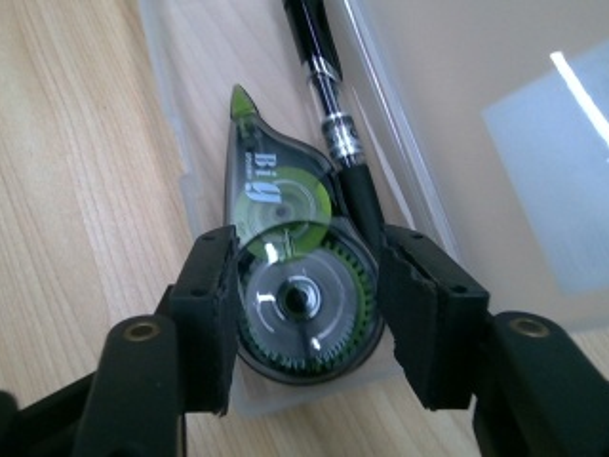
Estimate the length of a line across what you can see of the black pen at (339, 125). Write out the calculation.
Actual size ≈ 1.1 cm
Edges: (322, 130), (352, 122)
Apparent size = √((352 − 322)² + (130 − 122)²) = 31 px
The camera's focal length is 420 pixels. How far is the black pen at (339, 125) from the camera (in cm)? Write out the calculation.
Distance = focal length × actual size / apparent size = 420 × 1.1 / 31 = 14.9 cm
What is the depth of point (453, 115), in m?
0.155
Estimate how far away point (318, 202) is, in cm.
11.6
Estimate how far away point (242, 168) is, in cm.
12.2
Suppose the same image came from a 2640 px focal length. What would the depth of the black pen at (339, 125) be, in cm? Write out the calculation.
Distance = focal length × actual size / apparent size = 2640 × 1.1 / 31 = 93.7 cm
